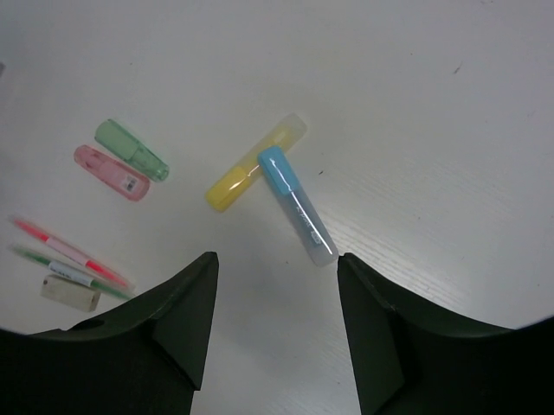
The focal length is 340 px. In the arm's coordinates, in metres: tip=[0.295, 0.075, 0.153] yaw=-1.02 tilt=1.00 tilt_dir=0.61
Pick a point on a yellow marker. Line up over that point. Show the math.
Yellow marker: pixel (291, 129)
Where the gripper would land: (298, 260)
Error right in the image: about -0.004 m
Error up in the image: about 0.125 m
Image right, in the arm's axes = (cos(yaw), sin(yaw)) = (cos(-1.02), sin(-1.02)) = (0.523, -0.852)
Image up, in the arm's axes = (-sin(yaw), cos(yaw)) = (0.852, 0.523)
Move = error right * image right + error up * image up = -0.004 * (0.523, -0.852) + 0.125 * (0.852, 0.523) = (0.104, 0.069) m
Goal = tip + move = (0.295, 0.075) + (0.104, 0.069) = (0.399, 0.144) m
Length of the move = sqrt(0.104^2 + 0.069^2) = 0.125 m
Lined up before moving (within 0.02 m)? 0.125 >= 0.02, so no
